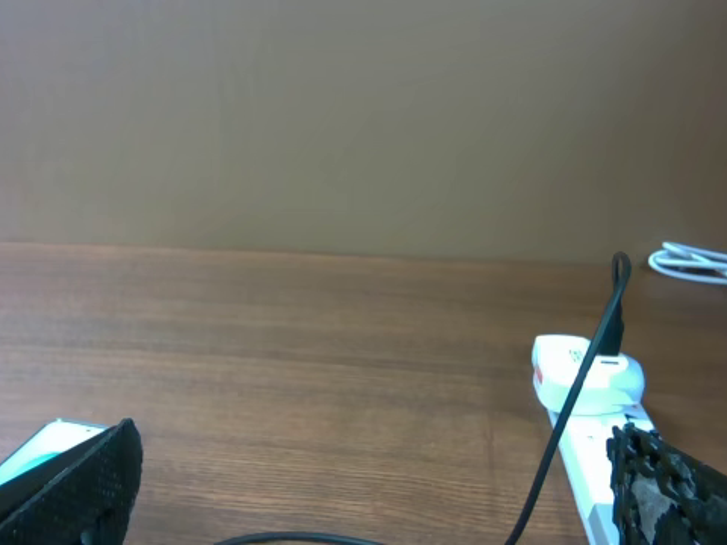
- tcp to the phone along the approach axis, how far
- 190 millimeters.
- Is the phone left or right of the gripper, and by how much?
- 224 millimeters left.
